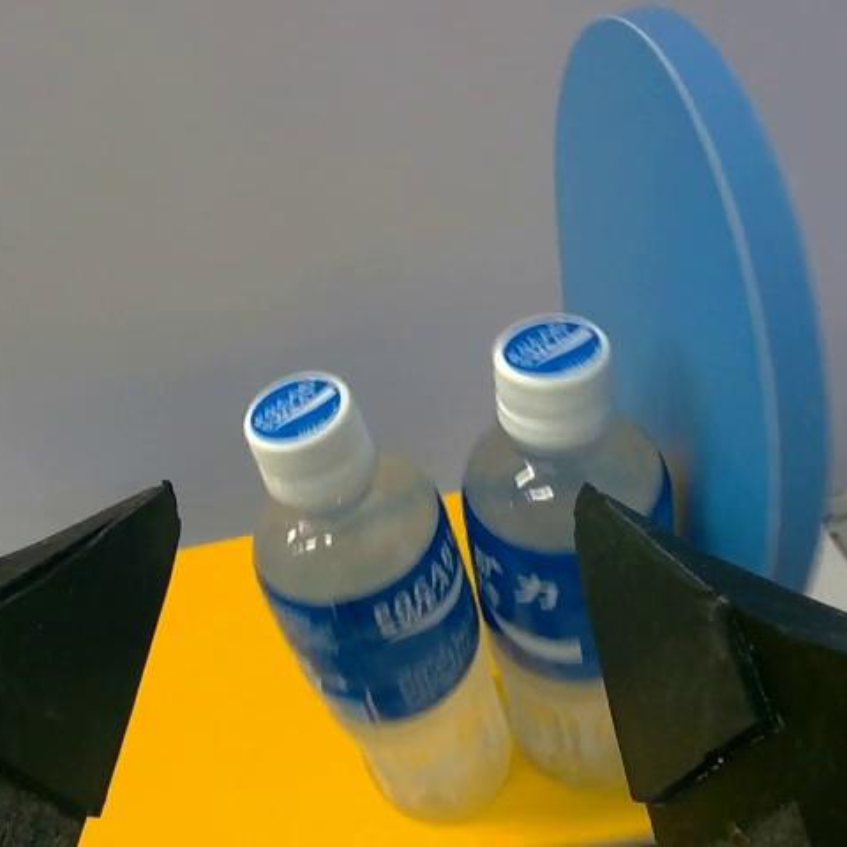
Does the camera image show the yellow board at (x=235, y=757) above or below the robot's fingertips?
Below.
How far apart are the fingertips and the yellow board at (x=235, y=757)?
~24.4 centimeters.
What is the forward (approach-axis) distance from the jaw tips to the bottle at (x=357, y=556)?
~1.3 centimeters.
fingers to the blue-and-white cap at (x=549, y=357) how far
~6.2 centimeters.
